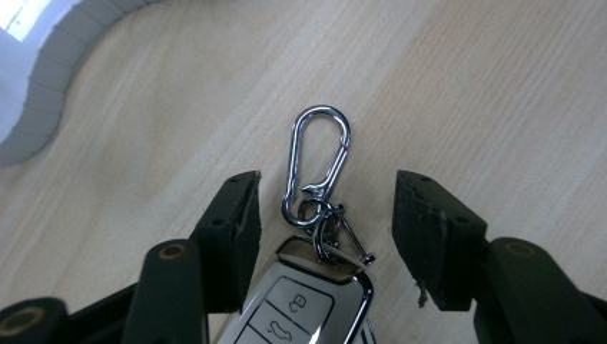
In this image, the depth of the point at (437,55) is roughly 119 mm.
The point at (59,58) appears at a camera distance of 118 mm.
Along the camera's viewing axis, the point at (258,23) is 123 mm out.
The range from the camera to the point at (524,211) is 115 mm.
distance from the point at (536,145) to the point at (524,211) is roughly 25 mm
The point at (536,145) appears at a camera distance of 116 mm.
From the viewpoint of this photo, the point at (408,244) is 87 mm away.
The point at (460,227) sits 66 mm from the camera.
